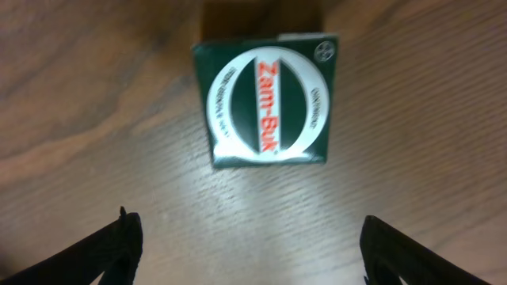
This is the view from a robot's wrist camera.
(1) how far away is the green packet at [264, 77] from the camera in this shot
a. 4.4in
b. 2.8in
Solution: a
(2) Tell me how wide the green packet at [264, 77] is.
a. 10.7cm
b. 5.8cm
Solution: b
